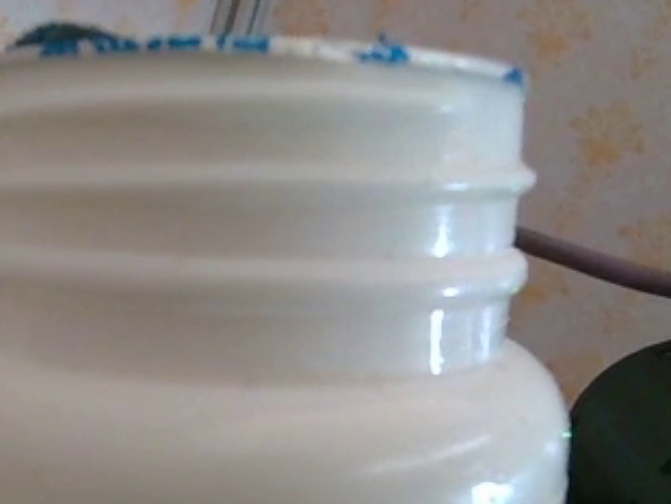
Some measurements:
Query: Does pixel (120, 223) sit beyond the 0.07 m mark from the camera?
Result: No.
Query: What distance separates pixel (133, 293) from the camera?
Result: Approximately 0.050 m.
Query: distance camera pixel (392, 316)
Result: Roughly 0.053 m from the viewpoint.
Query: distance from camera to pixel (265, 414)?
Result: Depth: 0.049 m.
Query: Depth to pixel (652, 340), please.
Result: I'd say 0.704 m.
